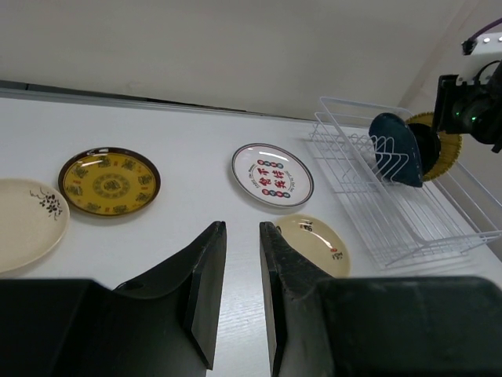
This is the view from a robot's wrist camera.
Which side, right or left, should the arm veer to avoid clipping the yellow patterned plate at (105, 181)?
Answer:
Right.
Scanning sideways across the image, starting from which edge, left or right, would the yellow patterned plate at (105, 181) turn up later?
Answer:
Right.
